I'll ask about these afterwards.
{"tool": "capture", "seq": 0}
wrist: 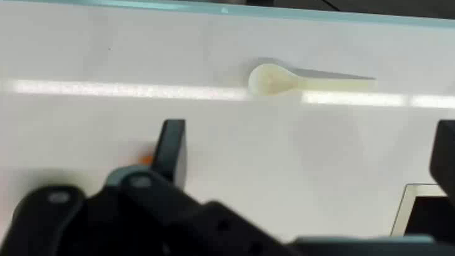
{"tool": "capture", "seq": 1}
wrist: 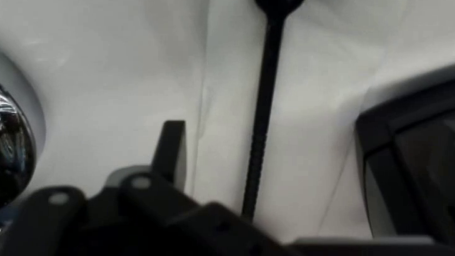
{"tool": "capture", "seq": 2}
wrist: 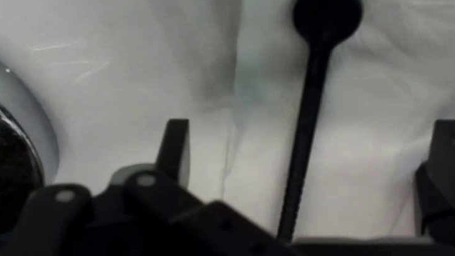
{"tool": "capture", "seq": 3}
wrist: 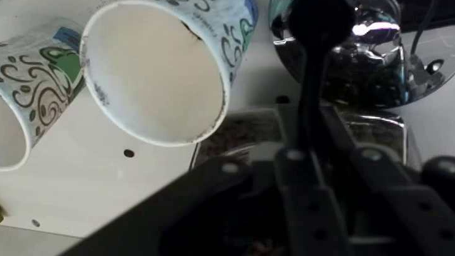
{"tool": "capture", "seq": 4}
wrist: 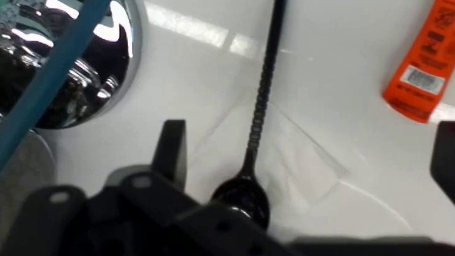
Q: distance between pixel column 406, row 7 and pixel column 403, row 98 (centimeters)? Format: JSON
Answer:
{"answer_cm": 5.3}
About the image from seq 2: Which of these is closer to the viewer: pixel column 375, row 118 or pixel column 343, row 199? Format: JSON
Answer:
{"answer": "pixel column 375, row 118"}
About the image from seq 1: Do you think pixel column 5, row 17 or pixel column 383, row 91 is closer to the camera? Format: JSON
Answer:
{"answer": "pixel column 5, row 17"}
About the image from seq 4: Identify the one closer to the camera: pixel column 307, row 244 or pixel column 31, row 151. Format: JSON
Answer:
{"answer": "pixel column 307, row 244"}
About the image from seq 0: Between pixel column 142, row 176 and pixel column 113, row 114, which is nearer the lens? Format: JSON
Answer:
{"answer": "pixel column 142, row 176"}
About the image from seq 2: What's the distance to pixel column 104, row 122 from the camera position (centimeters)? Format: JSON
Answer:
{"answer_cm": 19.1}
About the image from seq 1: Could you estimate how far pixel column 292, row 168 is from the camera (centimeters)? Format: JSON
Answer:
{"answer_cm": 25.5}
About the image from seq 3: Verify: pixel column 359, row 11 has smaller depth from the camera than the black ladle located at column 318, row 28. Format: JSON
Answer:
{"answer": false}
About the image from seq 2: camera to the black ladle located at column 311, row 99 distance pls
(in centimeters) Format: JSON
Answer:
{"answer_cm": 16.6}
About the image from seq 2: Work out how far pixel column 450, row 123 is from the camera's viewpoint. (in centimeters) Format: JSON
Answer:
{"answer_cm": 15.3}
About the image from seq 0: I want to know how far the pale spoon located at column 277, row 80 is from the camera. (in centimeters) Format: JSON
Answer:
{"answer_cm": 49.0}
